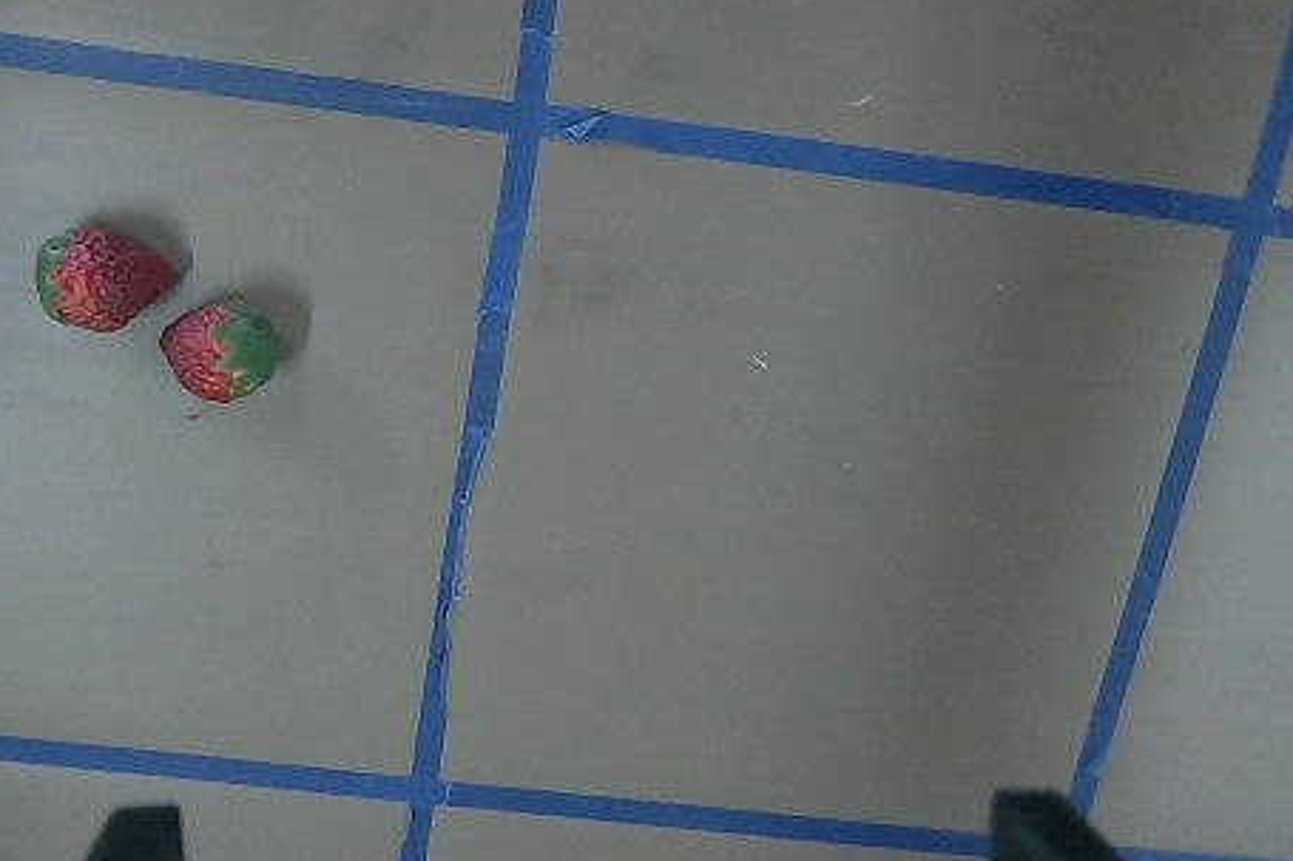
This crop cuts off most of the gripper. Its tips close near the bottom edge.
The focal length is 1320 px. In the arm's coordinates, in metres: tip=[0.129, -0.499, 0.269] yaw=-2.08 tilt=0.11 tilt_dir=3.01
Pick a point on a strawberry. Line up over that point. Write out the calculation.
Strawberry: at (98, 277)
Where the gripper would land: (490, 364)
Offset right in the image ≈ -0.114 m
Offset up in the image ≈ 0.037 m
Image right, in the arm's axes = (cos(yaw), sin(yaw)) = (cos(-2.08), sin(-2.08)) = (-0.487, -0.873)
Image up, in the arm's axes = (-sin(yaw), cos(yaw)) = (0.873, -0.487)
Move = offset right × image right + offset up × image up = -0.114 × (-0.487, -0.873) + 0.037 × (0.873, -0.487) = (0.088, 0.082) m
Goal = tip + move = (0.129, -0.499) + (0.088, 0.082) = (0.217, -0.417) m
Length of the move = √(0.088² + 0.082²) = 0.120 m
Lined up already (within 0.02 m)? 0.120 ≥ 0.02, so no
